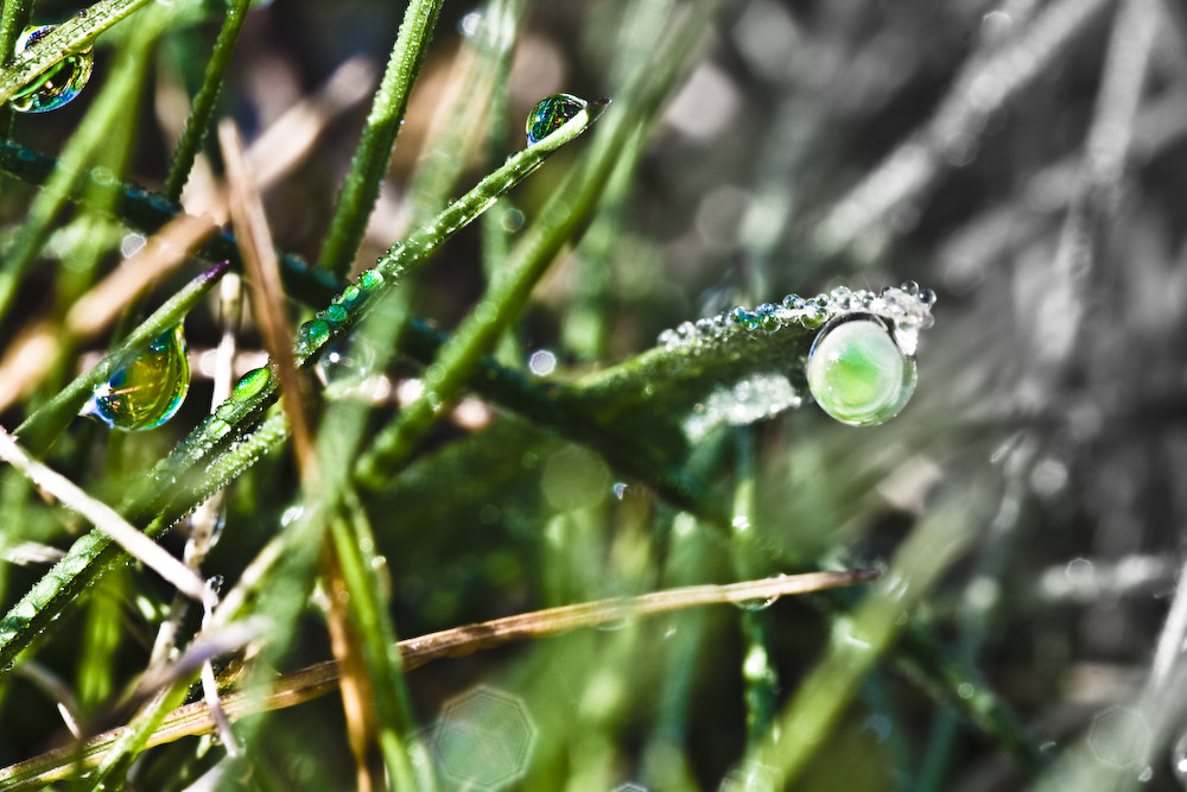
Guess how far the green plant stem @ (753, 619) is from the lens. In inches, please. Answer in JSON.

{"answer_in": 1.8}

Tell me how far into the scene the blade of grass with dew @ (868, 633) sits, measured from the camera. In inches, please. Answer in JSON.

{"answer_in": 1.9}

